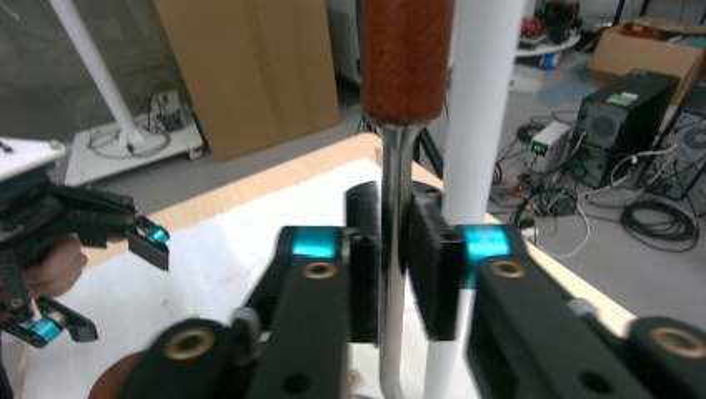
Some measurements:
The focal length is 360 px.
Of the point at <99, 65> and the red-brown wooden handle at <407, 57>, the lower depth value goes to the red-brown wooden handle at <407, 57>.
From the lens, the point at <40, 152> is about 248mm away.
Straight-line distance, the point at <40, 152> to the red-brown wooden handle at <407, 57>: 284mm.
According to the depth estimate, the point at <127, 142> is 1985mm from the camera.
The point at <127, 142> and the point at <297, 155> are 964mm apart.
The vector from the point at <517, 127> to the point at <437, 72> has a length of 2063mm.
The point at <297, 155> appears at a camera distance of 1888mm.
